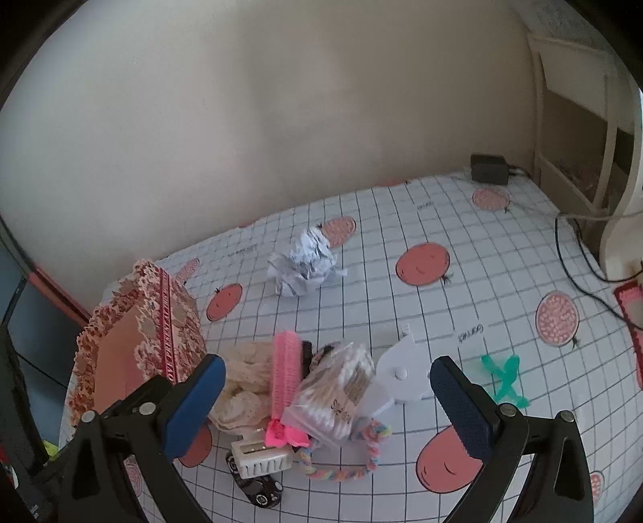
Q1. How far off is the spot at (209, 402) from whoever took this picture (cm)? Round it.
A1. 9

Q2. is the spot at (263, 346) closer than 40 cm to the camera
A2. Yes.

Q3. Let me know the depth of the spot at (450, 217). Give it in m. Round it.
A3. 0.31

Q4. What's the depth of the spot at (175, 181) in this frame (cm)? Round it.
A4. 45

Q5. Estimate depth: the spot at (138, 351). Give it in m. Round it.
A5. 0.17

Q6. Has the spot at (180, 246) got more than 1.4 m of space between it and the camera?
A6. No.

